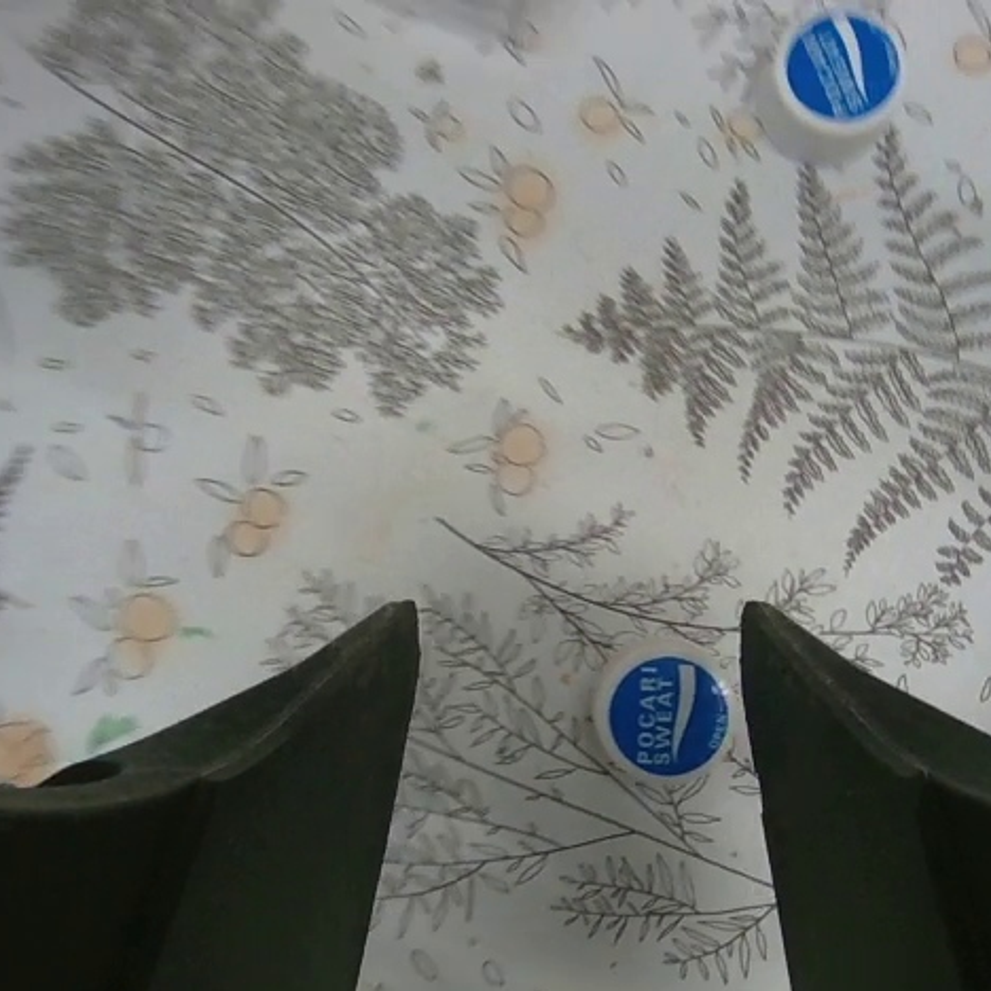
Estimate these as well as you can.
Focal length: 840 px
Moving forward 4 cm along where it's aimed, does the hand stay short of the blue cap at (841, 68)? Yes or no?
Yes.
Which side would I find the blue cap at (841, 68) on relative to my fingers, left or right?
Right.
